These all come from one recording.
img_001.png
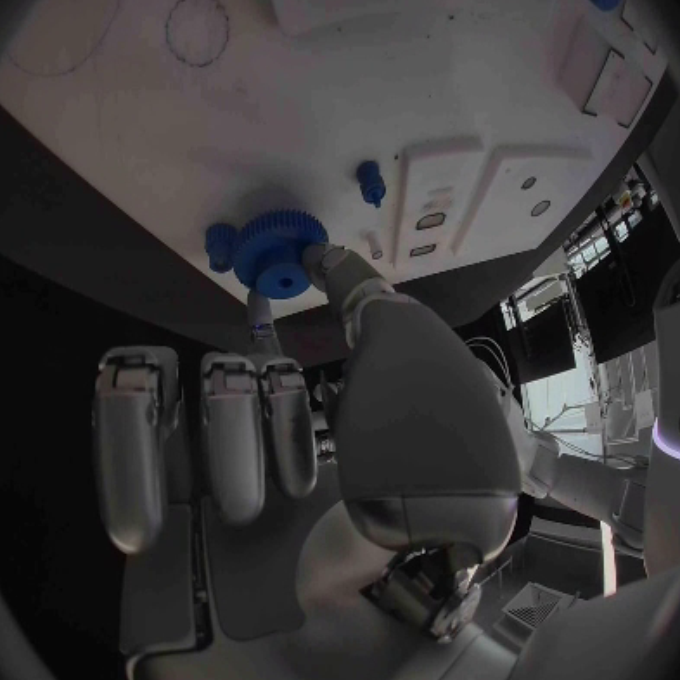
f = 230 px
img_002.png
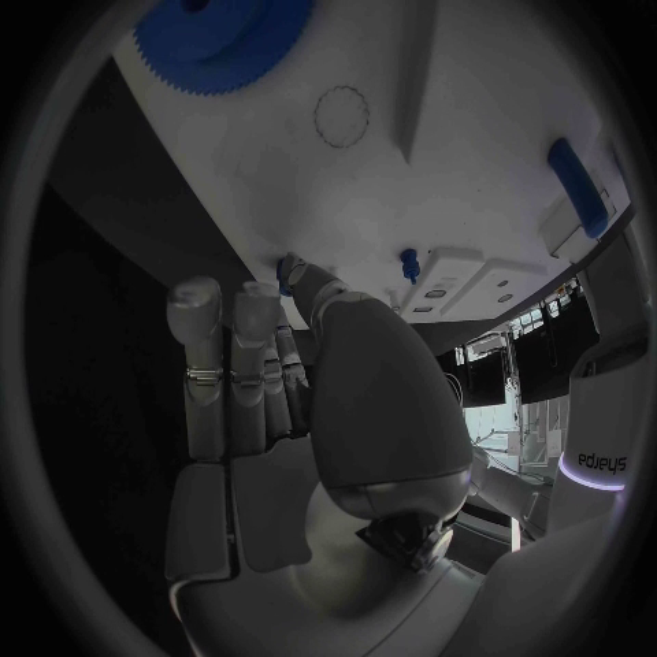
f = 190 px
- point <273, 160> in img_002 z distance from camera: 7.2 cm.
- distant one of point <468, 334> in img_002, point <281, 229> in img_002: Point <468, 334> in img_002.
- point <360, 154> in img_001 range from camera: 11.0 cm.
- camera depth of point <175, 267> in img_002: 13.8 cm.
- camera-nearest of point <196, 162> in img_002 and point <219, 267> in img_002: Point <196, 162> in img_002.
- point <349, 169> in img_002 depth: 7.8 cm.
